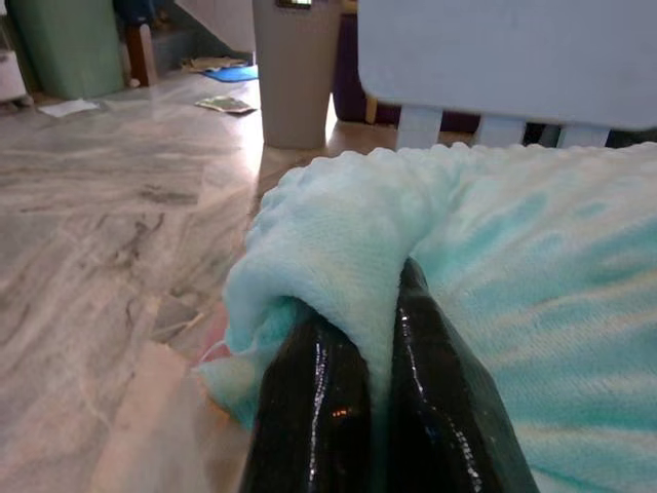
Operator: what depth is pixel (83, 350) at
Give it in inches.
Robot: 30.4 in.
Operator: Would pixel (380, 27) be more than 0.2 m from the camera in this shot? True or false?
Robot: true
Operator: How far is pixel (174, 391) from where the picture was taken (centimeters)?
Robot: Maybe 71.2 cm.
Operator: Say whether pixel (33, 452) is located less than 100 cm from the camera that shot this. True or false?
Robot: true
